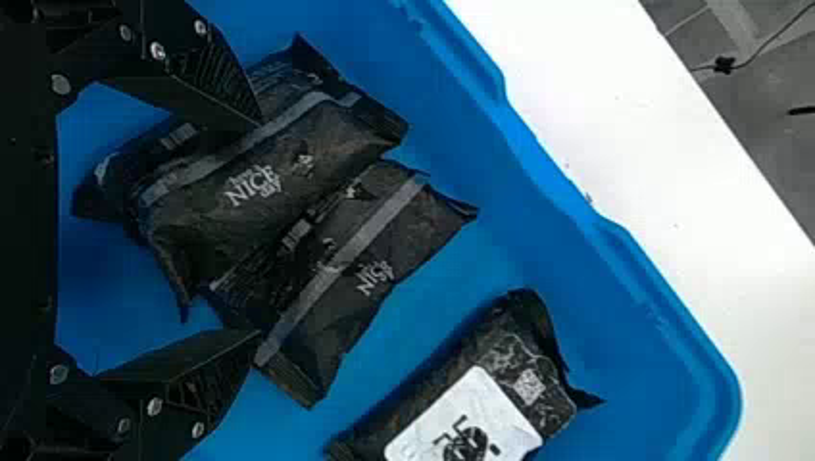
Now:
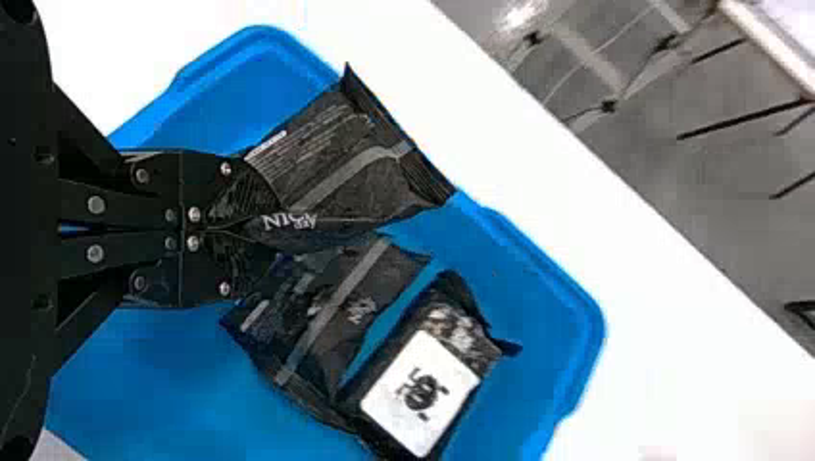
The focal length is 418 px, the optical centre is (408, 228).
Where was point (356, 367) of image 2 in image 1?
[383, 393]
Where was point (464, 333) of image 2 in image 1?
[534, 378]
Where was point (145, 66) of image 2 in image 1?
out of view
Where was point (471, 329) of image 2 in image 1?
[544, 374]
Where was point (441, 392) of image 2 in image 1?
[490, 451]
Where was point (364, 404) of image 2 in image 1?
[388, 452]
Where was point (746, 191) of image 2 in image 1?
out of view
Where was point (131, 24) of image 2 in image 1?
out of view
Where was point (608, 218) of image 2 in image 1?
[739, 231]
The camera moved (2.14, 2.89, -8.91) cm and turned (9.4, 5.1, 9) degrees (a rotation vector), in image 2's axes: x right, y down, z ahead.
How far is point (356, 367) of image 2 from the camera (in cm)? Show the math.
Match in image 1: (383, 393)
Lens distortion: small
With the camera's turn undone = (383, 393) rotated by (-9.4, -5.1, -9) degrees = (376, 485)
Shift in y = 485 − 367 = 118 px
Pixels from centre = 485 − 228 = 257 px
Depth = (focal length × move down − pixels from centre × move ahead) ÷ shift = (418 × 2.89 − 257 × (-8.91)) ÷ 118 = (1208.02 − (-2289.87)) ÷ 118 = 3497.89 ÷ 118 = 29.6 cm
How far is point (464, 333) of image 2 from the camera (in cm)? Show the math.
Match in image 1: (534, 378)
Lens distortion: small
With the camera's turn undone = (534, 378) rotated by (-9.4, -5.1, -9) degrees = (530, 435)
Shift in y = 435 − 333 = 102 px
Pixels from centre = 435 − 228 = 207 px
Depth = (focal length × move down − pixels from centre × move ahead) ÷ shift = (418 × 2.89 − 207 × (-8.91)) ÷ 102 = (1208.02 − (-1844.37)) ÷ 102 = 3052.39 ÷ 102 = 29.9 cm
